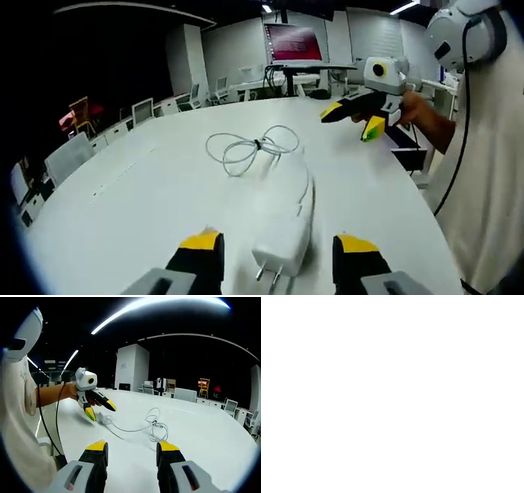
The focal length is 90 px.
<question>I'd like to know which is nearer the camera: the spot at (79, 393) or the spot at (139, 403).</question>
<answer>The spot at (79, 393).</answer>
<question>Which of the spot at (117, 361) and the spot at (81, 439) is the camera farther from?</question>
<answer>The spot at (117, 361).</answer>
<question>What is the depth value of the adapter located at (104, 418)? No need to be exact. Say it as you would aloud.</question>
<answer>Two hundred sixty-six millimetres.</answer>
